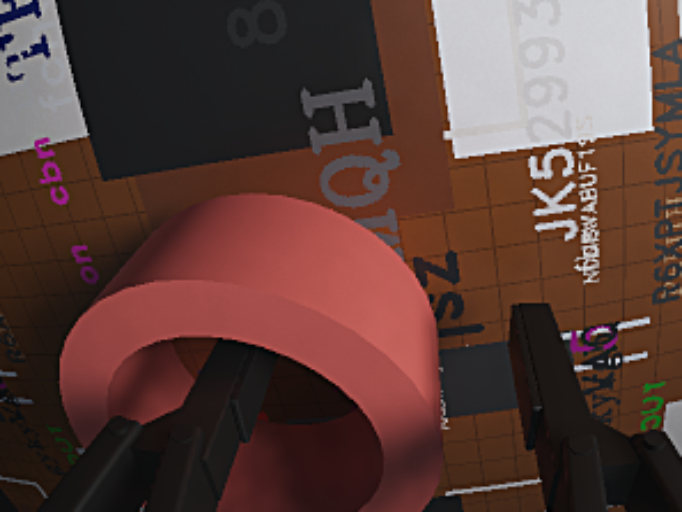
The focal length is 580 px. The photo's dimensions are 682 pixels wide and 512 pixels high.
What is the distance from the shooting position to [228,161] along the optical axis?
16.1cm

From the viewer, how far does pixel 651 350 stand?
176 millimetres

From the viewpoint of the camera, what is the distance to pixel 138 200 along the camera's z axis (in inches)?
6.76

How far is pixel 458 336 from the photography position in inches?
7.10

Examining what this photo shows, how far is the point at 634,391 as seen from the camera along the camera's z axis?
18.5 cm

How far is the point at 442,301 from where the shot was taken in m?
0.175
